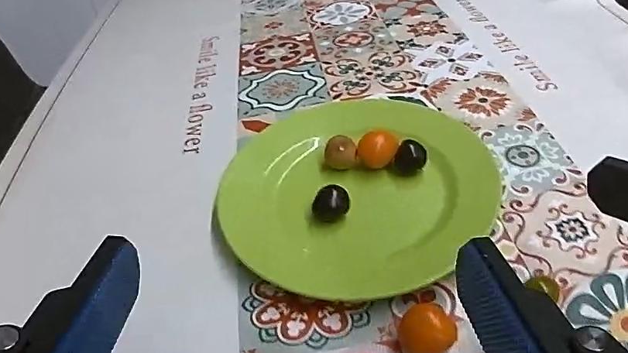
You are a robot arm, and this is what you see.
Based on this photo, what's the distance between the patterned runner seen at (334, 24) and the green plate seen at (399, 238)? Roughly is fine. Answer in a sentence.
Taking depth into account, the patterned runner seen at (334, 24) and the green plate seen at (399, 238) are 39 cm apart.
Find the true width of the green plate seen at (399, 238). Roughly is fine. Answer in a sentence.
For the green plate seen at (399, 238), the width is 21 cm.
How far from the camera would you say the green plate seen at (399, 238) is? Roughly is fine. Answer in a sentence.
The distance from the camera to the green plate seen at (399, 238) is 32 cm.
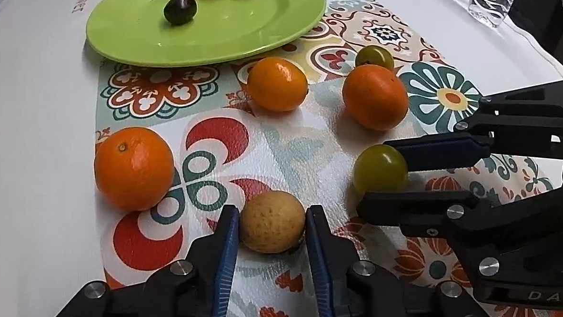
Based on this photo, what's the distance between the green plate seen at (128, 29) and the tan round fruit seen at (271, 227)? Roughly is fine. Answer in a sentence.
Taking depth into account, the green plate seen at (128, 29) and the tan round fruit seen at (271, 227) are 21 cm apart.
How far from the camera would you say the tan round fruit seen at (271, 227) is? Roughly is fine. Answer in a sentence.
The distance from the camera to the tan round fruit seen at (271, 227) is 11 cm.
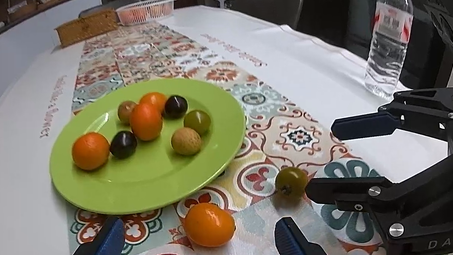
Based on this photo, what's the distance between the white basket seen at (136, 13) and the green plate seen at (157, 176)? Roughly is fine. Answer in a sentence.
Taking depth into account, the white basket seen at (136, 13) and the green plate seen at (157, 176) are 81 cm apart.
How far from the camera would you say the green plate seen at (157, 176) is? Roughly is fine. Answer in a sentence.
The distance from the camera to the green plate seen at (157, 176) is 20 cm.
